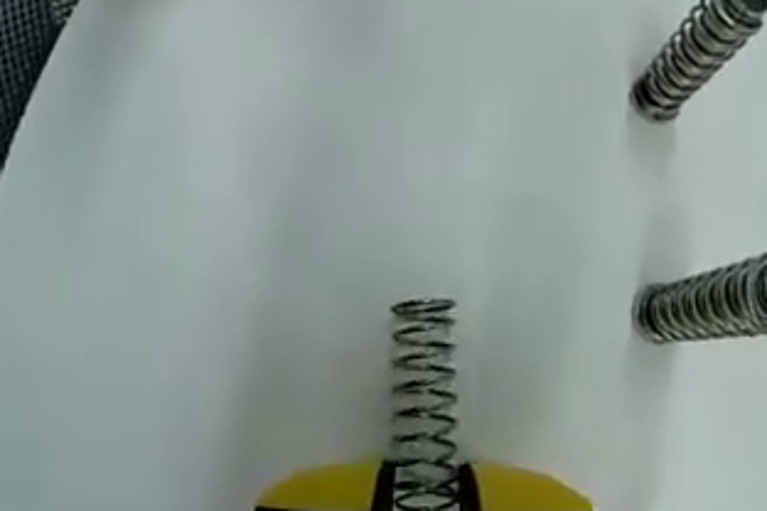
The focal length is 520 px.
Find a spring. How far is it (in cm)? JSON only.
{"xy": [731, 8], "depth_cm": 9.4}
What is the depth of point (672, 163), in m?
0.144
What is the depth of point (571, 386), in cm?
13.0
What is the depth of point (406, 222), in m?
0.139
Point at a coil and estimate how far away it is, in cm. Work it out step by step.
Position in the image: (426, 455)
Edges: (394, 405), (456, 405)
Apparent span = 456 - 394 = 62 px
True span ≈ 1.6 cm
Distance from the camera = focal length · true span / apparent span = 520 · 1.6 / 62 = 13.4 cm
